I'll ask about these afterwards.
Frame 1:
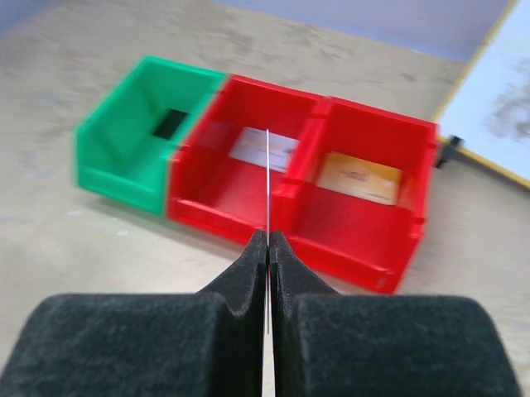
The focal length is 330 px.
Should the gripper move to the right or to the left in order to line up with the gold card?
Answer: right
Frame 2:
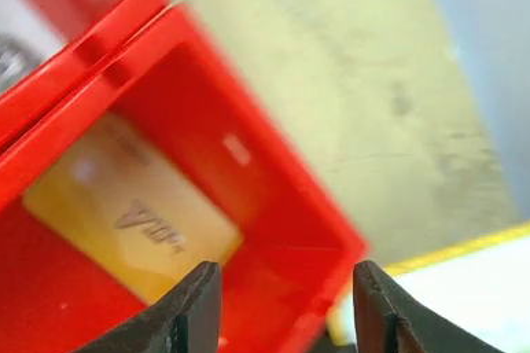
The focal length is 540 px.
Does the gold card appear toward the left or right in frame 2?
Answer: left
